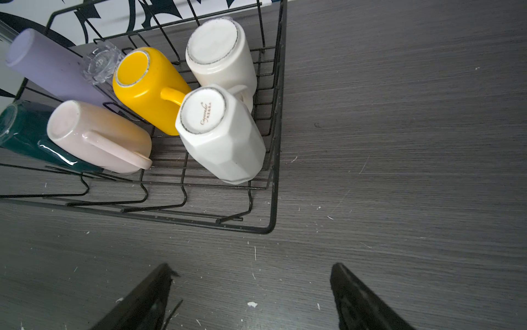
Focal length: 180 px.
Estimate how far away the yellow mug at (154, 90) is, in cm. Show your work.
Actual span ≈ 7.5 cm
Edge pixels: (138, 114), (173, 65)
Span in the image = sqrt((173 - 138)^2 + (114 - 65)^2) = 60 px
Distance = focal length * actual span / span in the image = 180 * 7.5 / 60 = 22.5 cm
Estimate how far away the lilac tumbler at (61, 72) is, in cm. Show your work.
Actual span ≈ 6.8 cm
Edge pixels: (49, 92), (73, 53)
Span in the image = sqrt((73 - 49)^2 + (92 - 53)^2) = 46 px
Distance = focal length * actual span / span in the image = 180 * 6.8 / 46 = 26.6 cm
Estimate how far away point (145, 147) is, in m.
0.300
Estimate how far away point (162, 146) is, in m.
0.341
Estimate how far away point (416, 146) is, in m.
0.238
